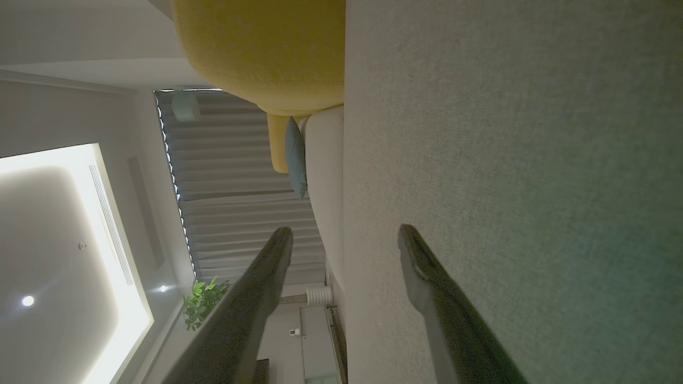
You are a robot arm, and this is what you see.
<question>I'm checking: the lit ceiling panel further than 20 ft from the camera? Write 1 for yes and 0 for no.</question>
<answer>0</answer>
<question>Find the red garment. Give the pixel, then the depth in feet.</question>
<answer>I can't tell, because I don't see any red garment.</answer>
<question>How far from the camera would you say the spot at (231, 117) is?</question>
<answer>11.4 ft or so.</answer>
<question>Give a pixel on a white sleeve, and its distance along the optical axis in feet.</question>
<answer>I don't see a white sleeve.</answer>
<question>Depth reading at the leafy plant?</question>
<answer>It's about 11.1 ft away.</answer>
